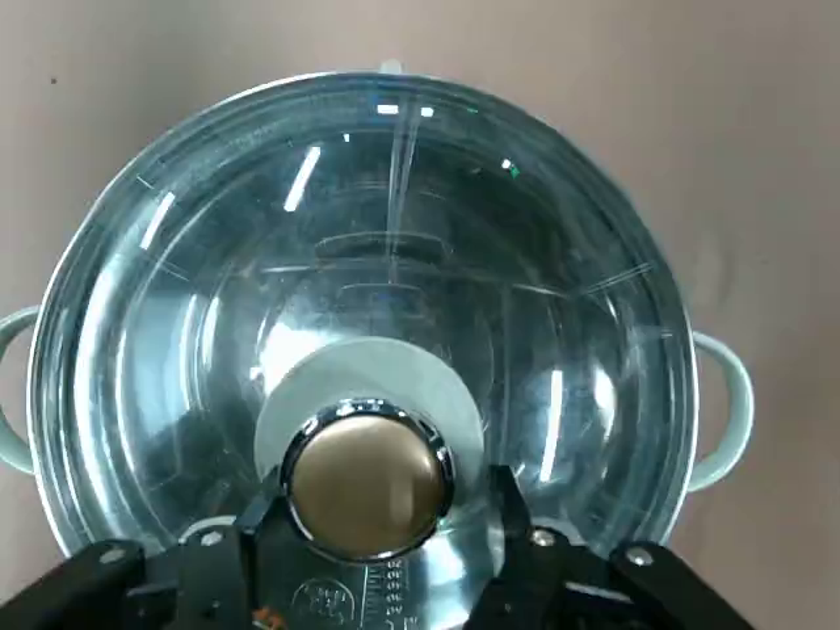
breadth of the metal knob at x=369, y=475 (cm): 4.2
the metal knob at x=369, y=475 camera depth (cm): 12.7
